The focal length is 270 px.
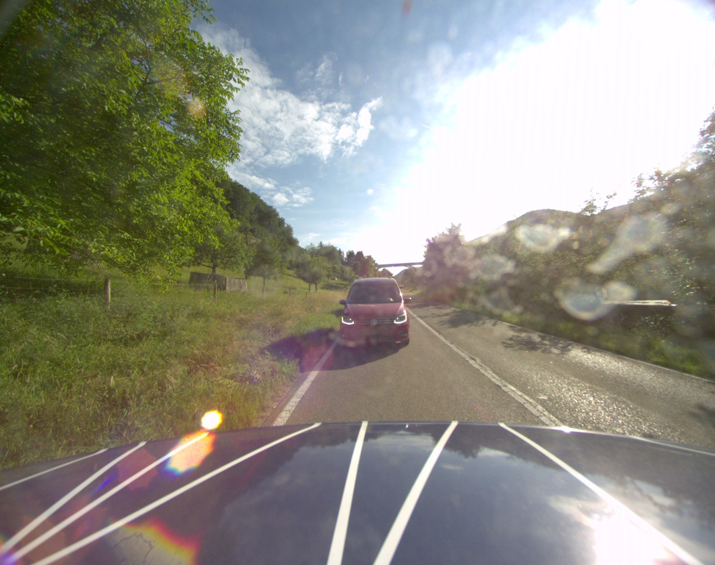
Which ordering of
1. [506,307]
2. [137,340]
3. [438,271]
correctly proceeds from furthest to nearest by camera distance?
[438,271] > [506,307] > [137,340]

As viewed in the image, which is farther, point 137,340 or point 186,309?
point 186,309

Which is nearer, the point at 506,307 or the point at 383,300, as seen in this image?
the point at 383,300

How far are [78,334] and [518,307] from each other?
16534 mm

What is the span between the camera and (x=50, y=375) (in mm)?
3922

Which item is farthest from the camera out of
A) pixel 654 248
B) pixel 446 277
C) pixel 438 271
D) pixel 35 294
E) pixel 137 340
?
pixel 438 271

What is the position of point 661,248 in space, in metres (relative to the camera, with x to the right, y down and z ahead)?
(8.37, -0.93, 7.05)

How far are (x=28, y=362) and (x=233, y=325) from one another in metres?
3.88

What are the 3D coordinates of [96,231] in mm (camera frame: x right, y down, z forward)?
(-6270, -1209, 6651)

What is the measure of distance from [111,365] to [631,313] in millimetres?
13929

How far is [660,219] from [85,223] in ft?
48.2

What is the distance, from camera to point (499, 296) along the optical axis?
15353 mm

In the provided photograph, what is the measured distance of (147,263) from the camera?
23.9 ft

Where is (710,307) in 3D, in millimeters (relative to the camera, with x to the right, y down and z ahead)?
(7709, 552, 5529)

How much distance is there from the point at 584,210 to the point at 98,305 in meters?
24.6

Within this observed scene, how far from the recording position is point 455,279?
25530 mm

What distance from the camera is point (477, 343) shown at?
7035 mm

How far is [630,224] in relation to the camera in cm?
785

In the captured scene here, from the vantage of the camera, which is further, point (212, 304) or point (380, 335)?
point (212, 304)

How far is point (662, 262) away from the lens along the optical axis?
691cm

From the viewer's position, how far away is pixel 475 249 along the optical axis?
28.1 metres

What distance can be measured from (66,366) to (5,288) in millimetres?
5268

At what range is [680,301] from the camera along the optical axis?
588 cm
